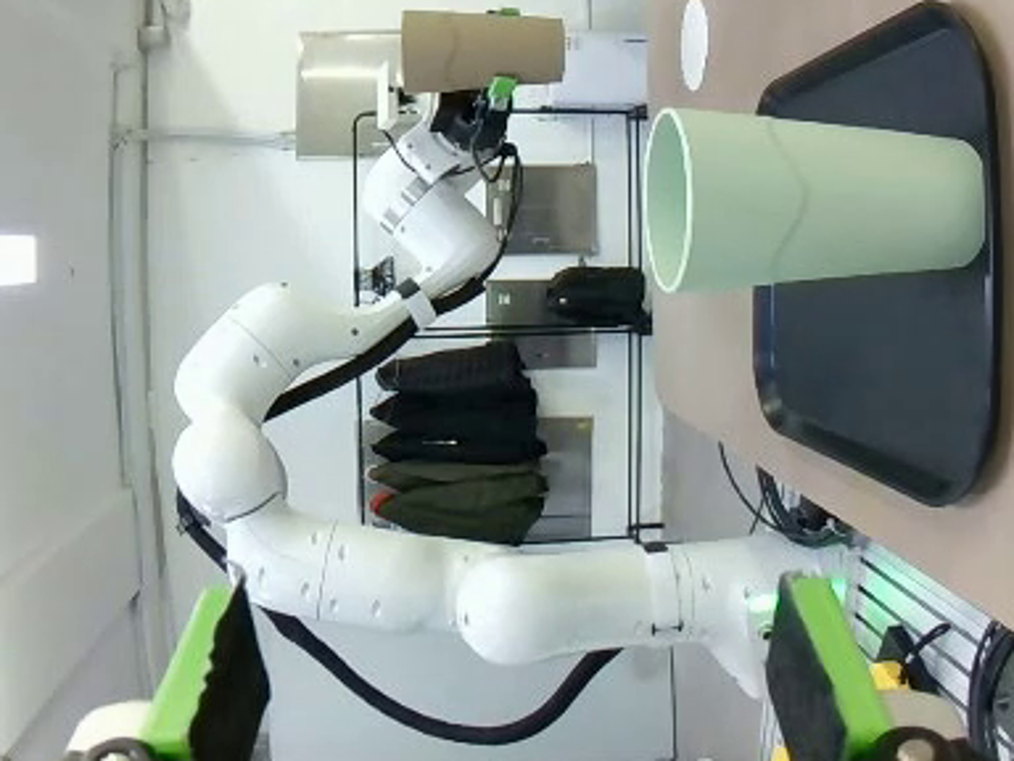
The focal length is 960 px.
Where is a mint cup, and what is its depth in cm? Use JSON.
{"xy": [759, 199], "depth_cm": 39.9}
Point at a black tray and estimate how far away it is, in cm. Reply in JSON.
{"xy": [875, 368], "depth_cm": 55.2}
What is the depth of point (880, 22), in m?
0.523
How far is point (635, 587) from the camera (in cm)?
94.3
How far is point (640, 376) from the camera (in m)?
4.187
